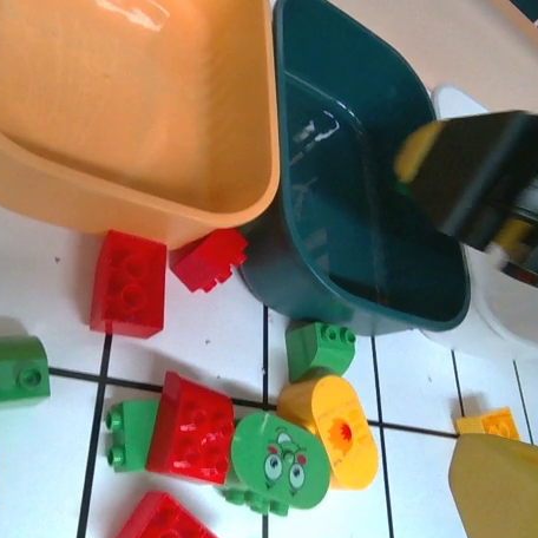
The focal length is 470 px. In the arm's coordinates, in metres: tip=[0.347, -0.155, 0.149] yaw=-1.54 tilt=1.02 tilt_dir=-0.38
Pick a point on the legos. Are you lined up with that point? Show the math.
Legos: pixel (195, 428)
Where the gripper would land if it went straight down: (43, 479)
Gap right in the image ≈ 0.055 m
Gap up in the image ≈ 0.021 m
Image right, in the arm's axes = (cos(yaw), sin(yaw)) = (cos(-1.54), sin(-1.54)) = (0.031, -1.000)
Image up, in the arm's axes = (-sin(yaw), cos(yaw)) = (1.000, 0.031)
Move = gap right * image right + gap up * image up = 0.055 * (0.031, -1.000) + 0.021 * (1.000, 0.031) = (0.023, -0.054) m
Goal = tip + move = (0.347, -0.155) + (0.023, -0.054) = (0.370, -0.209) m
Length of the move = sqrt(0.023^2 + (-0.054)^2) = 0.059 m
Lined up (within 0.02 m)? 0.059 >= 0.02, so no
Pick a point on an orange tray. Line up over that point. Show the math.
Orange tray: pixel (100, 106)
Where the gripper would land if it went straight down: (43, 479)
Gap right in the image ≈ 0.000 m
Gap up in the image ≈ 0.208 m
Image right, in the arm's axes = (cos(yaw), sin(yaw)) = (cos(-1.54), sin(-1.54)) = (0.031, -1.000)
Image up, in the arm's axes = (-sin(yaw), cos(yaw)) = (1.000, 0.031)
Move = gap right * image right + gap up * image up = 0.000 * (0.031, -1.000) + 0.208 * (1.000, 0.031) = (0.208, 0.006) m
Goal = tip + move = (0.347, -0.155) + (0.208, 0.006) = (0.555, -0.149) m
Length of the move = sqrt(0.208^2 + 0.006^2) = 0.208 m
Lined up already (within 0.02 m)? 0.208 >= 0.02, so no
